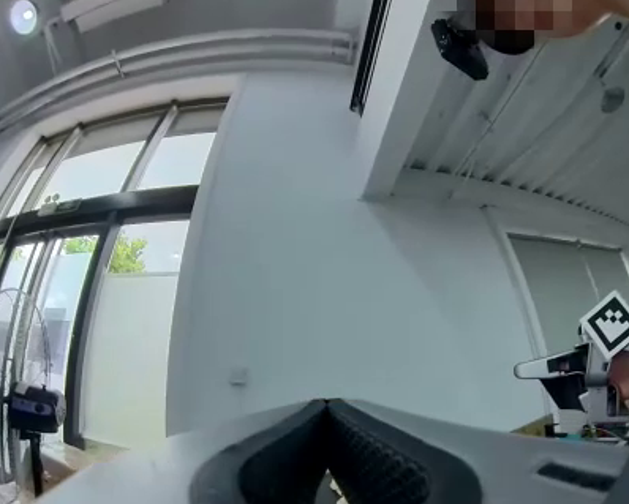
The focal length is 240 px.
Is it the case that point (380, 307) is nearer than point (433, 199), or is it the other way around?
point (380, 307)

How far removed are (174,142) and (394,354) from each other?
119.08 inches

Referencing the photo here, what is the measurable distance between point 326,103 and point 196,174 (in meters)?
1.532

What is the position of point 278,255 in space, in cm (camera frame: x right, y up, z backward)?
(-21.5, -1.7, -143.7)

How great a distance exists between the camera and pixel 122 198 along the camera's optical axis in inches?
73.64

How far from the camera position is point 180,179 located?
2146 millimetres

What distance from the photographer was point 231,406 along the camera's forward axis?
99.2cm

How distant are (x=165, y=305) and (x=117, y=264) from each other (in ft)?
2.141

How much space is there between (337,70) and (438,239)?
112.86 inches

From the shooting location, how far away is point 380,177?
61.57 inches

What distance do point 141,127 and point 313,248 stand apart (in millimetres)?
3010

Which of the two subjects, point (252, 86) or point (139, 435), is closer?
point (139, 435)

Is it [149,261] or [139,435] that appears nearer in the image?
[139,435]

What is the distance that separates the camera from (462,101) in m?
1.308

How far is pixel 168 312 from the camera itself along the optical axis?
150.2cm

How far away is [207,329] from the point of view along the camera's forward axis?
1177mm

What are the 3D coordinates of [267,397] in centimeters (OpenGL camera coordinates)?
(-23.6, -71.2, -103.3)

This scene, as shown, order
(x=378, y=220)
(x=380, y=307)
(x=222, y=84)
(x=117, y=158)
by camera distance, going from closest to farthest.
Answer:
(x=380, y=307)
(x=378, y=220)
(x=117, y=158)
(x=222, y=84)

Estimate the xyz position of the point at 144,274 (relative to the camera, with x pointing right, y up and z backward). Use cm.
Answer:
(-133.4, -14.4, -165.0)

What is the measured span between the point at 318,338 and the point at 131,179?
236.3 centimetres

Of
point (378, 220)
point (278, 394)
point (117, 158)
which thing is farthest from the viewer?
point (117, 158)

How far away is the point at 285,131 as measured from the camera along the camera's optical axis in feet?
6.804

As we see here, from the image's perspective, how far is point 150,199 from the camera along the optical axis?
1875 millimetres
